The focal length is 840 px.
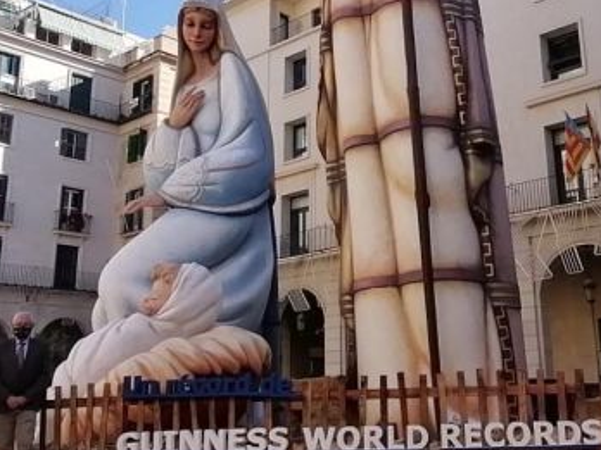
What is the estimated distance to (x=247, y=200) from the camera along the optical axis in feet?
32.6

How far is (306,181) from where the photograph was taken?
1127 inches

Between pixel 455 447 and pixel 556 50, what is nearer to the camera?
pixel 455 447

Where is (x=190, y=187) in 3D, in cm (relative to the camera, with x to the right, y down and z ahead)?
(-123, -45, 970)

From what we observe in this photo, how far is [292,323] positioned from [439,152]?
22.4m

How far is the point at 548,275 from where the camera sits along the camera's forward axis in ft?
68.1

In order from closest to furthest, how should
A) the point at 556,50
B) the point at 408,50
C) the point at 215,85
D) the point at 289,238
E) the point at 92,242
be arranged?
1. the point at 408,50
2. the point at 215,85
3. the point at 556,50
4. the point at 289,238
5. the point at 92,242

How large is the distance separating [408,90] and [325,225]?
18720mm

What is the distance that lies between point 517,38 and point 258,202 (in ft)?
49.8

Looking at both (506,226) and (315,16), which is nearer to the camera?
(506,226)

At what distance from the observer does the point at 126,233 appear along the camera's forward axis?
36867 millimetres

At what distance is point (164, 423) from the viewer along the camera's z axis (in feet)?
26.1

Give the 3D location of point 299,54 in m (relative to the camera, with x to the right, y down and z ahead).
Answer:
(0.00, -6.32, 30.49)

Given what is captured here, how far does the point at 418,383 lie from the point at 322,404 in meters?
0.89

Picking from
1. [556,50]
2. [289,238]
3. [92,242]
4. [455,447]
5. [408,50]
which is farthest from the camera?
[92,242]

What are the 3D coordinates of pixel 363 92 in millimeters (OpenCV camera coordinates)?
(722, -1511, 9355)

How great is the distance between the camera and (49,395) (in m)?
8.69

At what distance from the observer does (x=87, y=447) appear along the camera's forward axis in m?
7.88

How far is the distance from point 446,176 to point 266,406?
2.91 m

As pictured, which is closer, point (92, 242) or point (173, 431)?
point (173, 431)

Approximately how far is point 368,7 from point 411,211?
2508mm

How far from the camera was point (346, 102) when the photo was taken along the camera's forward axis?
9.48 meters

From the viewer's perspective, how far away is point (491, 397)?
24.2 ft
